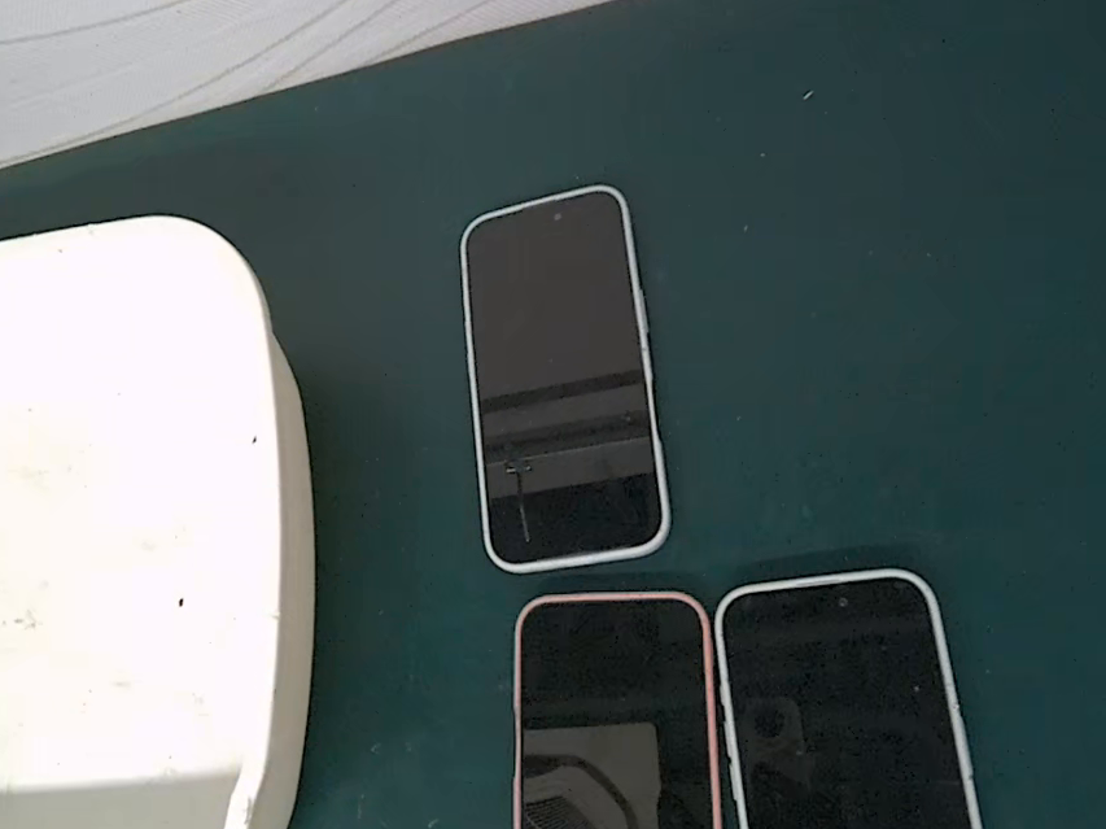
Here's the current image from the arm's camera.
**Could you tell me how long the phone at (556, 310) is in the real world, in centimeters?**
16

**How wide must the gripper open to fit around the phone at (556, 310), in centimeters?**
8

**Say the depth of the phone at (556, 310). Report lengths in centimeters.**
38

